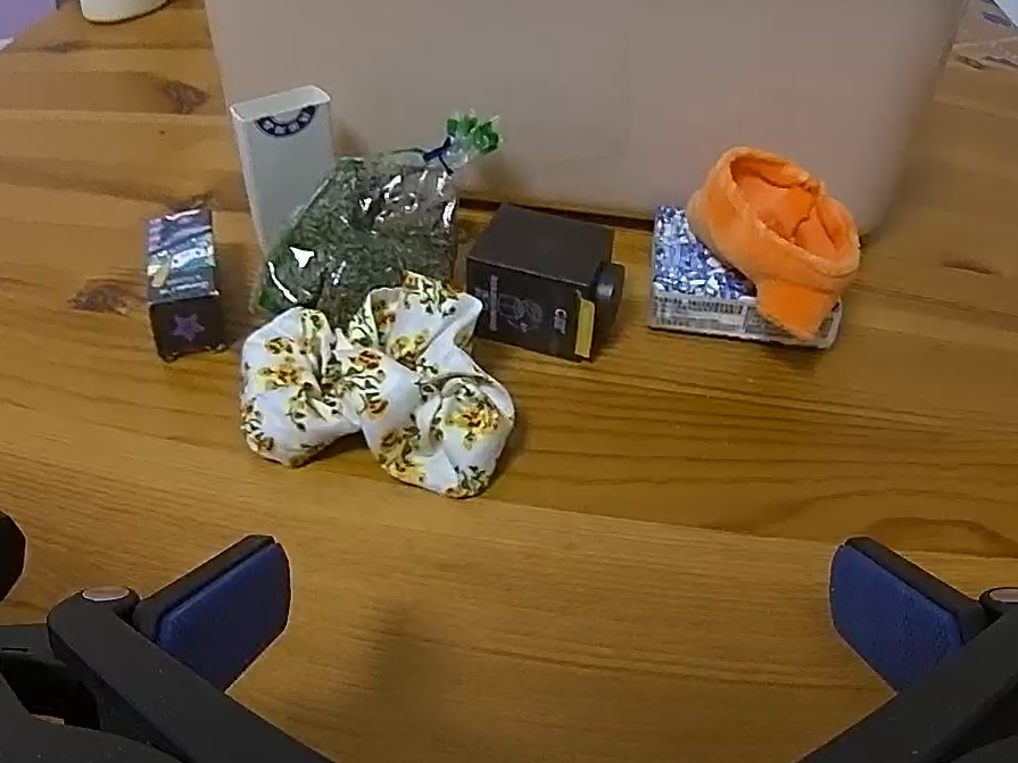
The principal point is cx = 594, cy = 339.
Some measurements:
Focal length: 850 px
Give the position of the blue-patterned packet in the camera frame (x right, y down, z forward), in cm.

(4.0, -1.9, 27.6)

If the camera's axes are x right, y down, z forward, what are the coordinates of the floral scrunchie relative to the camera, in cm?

(-5.4, 1.3, 22.3)

